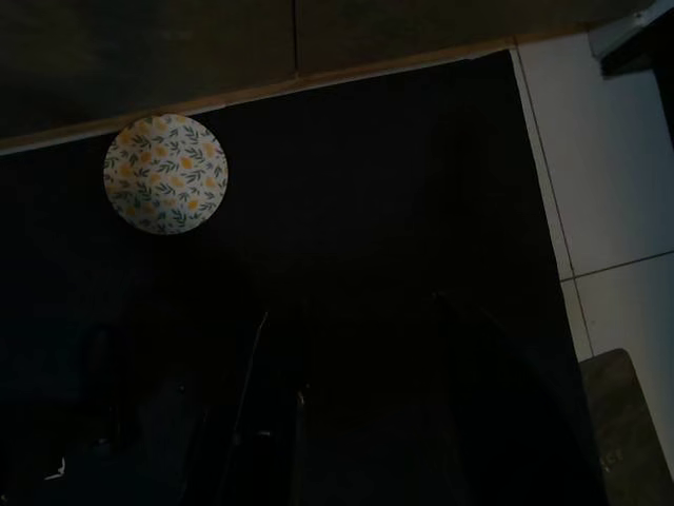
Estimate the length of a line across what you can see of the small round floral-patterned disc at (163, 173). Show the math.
Physical span ≈ 19.1 cm
Endpoints: (104, 173), (228, 173)
Apparent span = 228 - 104 = 124 px
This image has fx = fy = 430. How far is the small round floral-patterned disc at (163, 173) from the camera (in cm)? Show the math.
Depth = focal length · physical span / apparent span = 430 · 19.1 / 124 = 66.2 cm
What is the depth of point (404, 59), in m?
0.65
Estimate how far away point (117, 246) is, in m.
0.66
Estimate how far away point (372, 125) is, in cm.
69.2
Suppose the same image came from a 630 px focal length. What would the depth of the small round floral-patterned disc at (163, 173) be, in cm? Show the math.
Depth = focal length · physical span / apparent span = 630 · 19.1 / 124 = 97.0 cm
